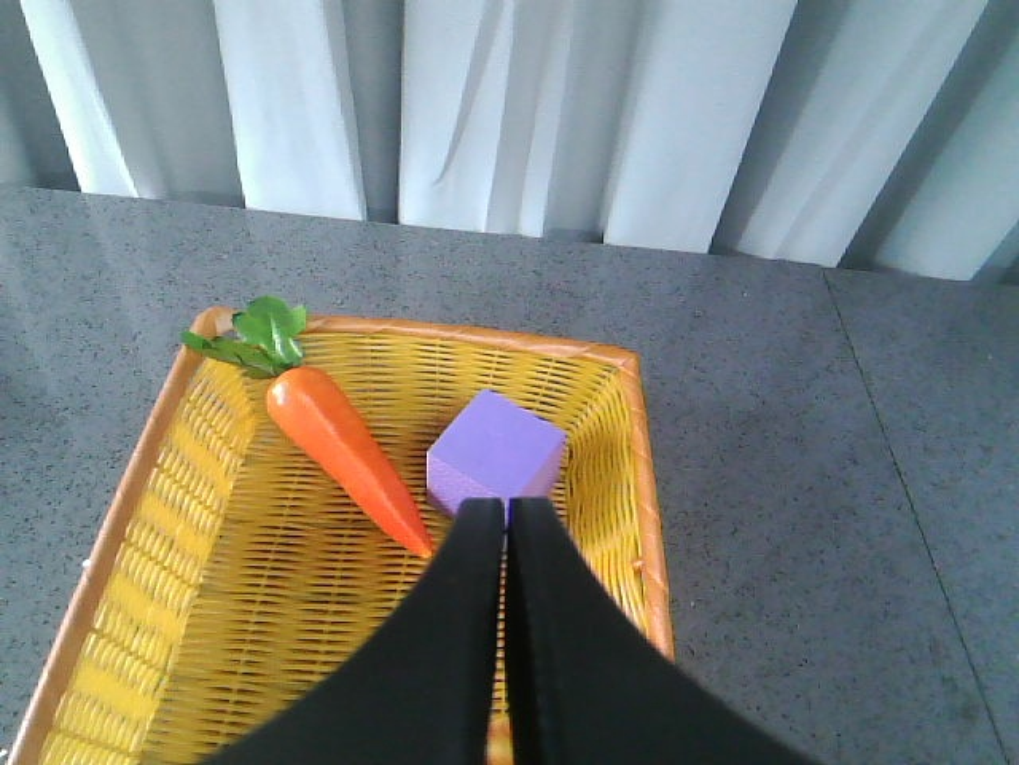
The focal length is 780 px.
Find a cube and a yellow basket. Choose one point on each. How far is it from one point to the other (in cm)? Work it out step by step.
Cube: at (497, 450), depth ≈ 45.6 cm
Yellow basket: at (239, 577), depth ≈ 45.1 cm
Difference in the image plane ≈ 16.4 cm
Depth difference = 45.6 - 45.1 = 0.5 cm
Straight-line distance = √(difference in the image plane² + depth difference²) = √(16.4² + 0.5²) = 16.4 cm
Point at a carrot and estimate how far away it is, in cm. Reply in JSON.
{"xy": [309, 407], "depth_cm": 46.5}
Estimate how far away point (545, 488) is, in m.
0.481
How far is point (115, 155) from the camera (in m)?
0.624
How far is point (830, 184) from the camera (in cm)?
63.8
